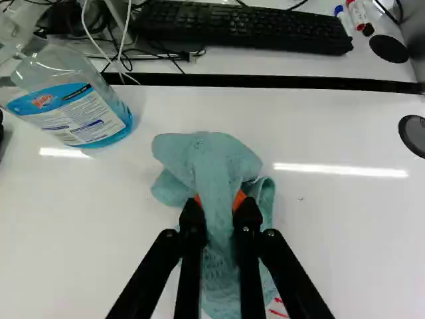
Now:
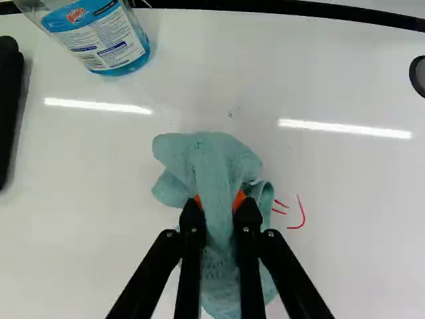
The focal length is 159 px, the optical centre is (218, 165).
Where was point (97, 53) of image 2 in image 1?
[71, 131]
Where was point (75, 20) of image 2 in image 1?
[42, 105]
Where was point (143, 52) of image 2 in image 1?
[123, 126]
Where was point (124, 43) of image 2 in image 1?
[100, 121]
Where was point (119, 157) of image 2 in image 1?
[81, 240]
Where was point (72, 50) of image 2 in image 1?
[43, 129]
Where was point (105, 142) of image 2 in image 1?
[68, 222]
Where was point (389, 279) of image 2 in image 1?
out of view
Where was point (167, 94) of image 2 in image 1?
[145, 166]
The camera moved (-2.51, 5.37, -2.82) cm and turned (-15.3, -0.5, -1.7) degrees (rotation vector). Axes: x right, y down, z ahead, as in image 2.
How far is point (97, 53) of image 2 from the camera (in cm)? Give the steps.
Same point in image 1: (71, 131)
Lens distortion: small
Corrected for the turn = (71, 131) rotated by (15.3, 0.5, 1.7) degrees = (60, 78)
Shift in x = 60 − 97 = -37 px
Pixels from centre = 60 − 218 = -158 px
Depth = (focal length × move right − pixels from centre × move ahead) / shift = (159 × (-2.51) − (-158) × (-2.82)) / (-37) = (-399.09 − 445.56) / (-37) = -844.65 / (-37) = 22.8 cm
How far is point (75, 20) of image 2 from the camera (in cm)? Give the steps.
Same point in image 1: (42, 105)
Lens distortion: too large to triangulate
Depth by eye ≈ 17.7 cm
